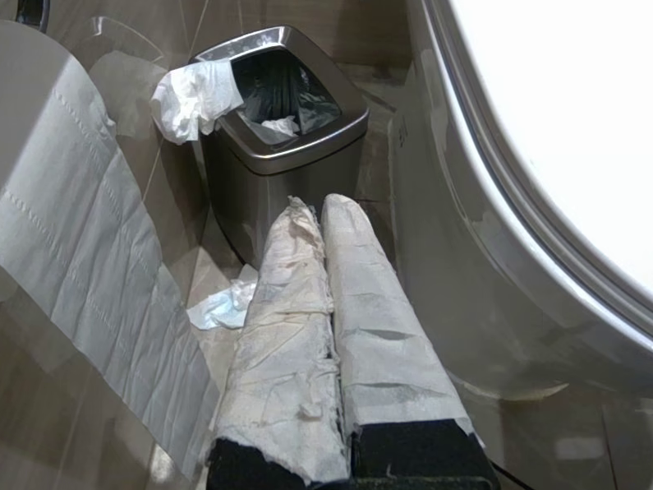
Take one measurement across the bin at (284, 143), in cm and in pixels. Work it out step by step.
Physical size ≈ 20.4 cm
Edge pixels: (204, 156), (365, 132)
Size in pixels = √((365 − 204)² + (156 − 132)²) = 163 px
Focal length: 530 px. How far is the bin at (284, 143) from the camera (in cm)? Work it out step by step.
Distance = focal length × physical size / size in pixels = 530 × 20.4 / 163 = 66.3 cm
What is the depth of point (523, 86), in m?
0.413
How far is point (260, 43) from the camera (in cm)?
70.1
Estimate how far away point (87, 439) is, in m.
0.488
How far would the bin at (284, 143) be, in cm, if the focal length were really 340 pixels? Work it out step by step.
Distance = focal length × physical size / size in pixels = 340 × 20.4 / 163 = 42.6 cm
